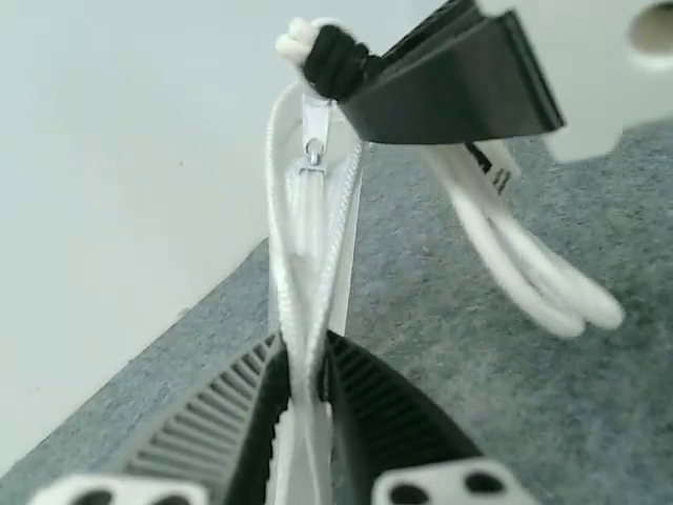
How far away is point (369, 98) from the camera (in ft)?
0.390

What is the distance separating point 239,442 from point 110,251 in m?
0.401

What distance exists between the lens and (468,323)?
0.872 ft

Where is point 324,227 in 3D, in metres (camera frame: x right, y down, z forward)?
(-0.004, -0.009, 0.139)

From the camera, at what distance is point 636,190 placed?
279 millimetres

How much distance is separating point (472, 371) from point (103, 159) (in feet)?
1.153

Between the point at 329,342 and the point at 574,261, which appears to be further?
the point at 574,261

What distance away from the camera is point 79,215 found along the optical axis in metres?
0.413

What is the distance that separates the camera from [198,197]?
473 millimetres

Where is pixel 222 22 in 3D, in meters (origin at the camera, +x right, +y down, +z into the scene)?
(-0.107, -0.218, 0.443)

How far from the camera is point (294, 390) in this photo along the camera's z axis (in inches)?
4.70

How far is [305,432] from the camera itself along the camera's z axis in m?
0.120

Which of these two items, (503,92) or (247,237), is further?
(247,237)

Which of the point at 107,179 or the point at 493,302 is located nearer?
the point at 493,302

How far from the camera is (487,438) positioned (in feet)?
0.712

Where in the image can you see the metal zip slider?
[313, 159]

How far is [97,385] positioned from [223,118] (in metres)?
0.280

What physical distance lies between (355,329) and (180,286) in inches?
9.68
